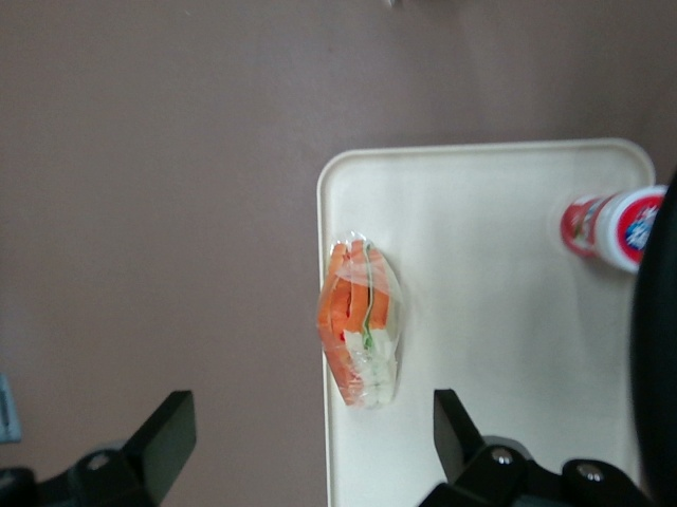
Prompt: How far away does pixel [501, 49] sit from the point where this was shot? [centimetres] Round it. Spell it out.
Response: Thirty-three centimetres.

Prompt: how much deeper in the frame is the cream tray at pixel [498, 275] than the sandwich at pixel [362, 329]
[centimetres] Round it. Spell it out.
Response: Six centimetres.

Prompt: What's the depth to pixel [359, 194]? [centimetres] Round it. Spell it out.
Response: Thirty-five centimetres.

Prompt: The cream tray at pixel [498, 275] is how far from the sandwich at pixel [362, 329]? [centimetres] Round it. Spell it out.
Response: Fourteen centimetres.

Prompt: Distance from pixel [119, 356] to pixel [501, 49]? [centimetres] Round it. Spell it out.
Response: Forty-five centimetres.

